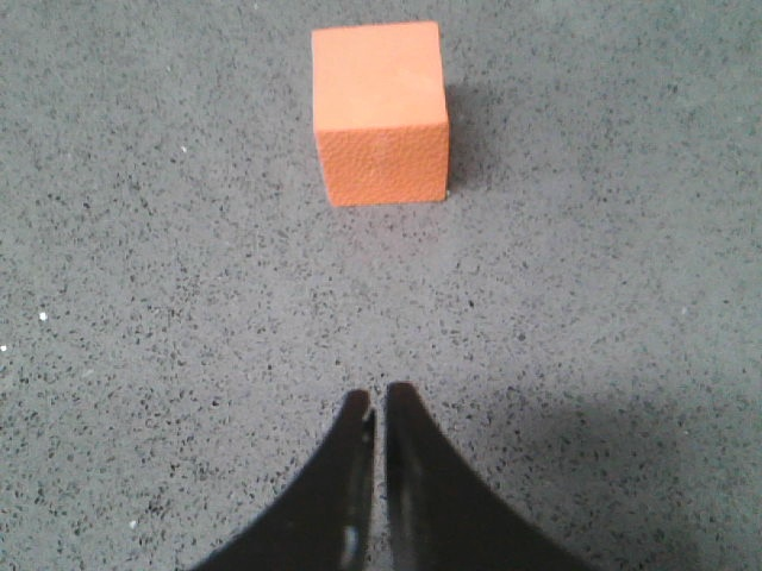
Width of the orange cube please. Measure in cm. Answer in JSON.
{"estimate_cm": 6}
longest dimension the orange cube
Measure in cm. Answer in JSON.
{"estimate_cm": 8}
